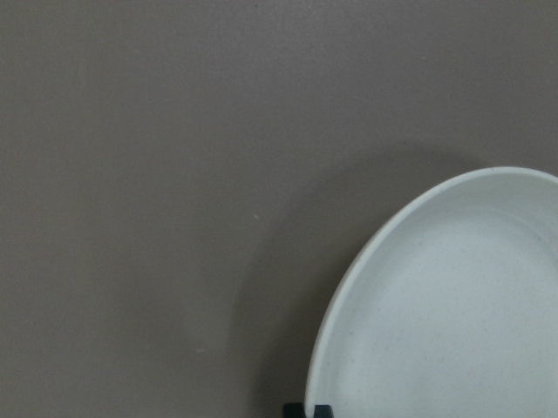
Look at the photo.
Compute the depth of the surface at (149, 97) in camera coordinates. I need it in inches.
It's about 6.3 inches away.
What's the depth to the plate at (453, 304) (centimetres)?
Its depth is about 19.8 centimetres.
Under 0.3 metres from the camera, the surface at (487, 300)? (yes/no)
Yes
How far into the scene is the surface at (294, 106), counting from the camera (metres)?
It's about 0.181 metres away.
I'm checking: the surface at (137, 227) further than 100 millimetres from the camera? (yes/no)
Yes
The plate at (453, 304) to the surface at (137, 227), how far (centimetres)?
approx 15.1 centimetres
